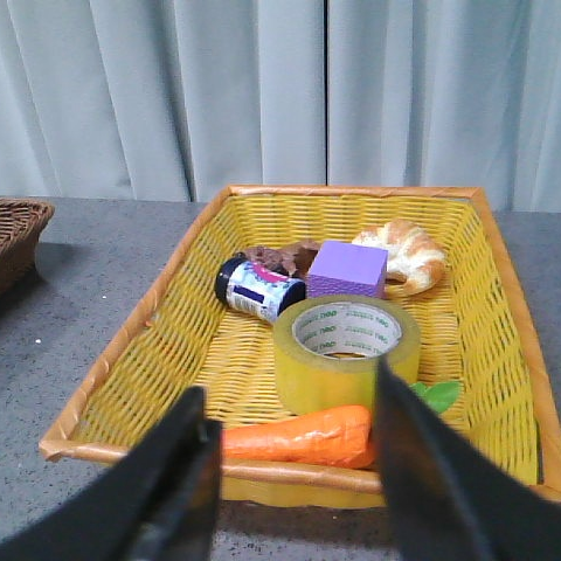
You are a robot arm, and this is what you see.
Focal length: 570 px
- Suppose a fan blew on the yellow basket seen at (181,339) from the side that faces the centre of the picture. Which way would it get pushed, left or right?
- left
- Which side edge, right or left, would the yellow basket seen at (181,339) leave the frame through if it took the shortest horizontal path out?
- left
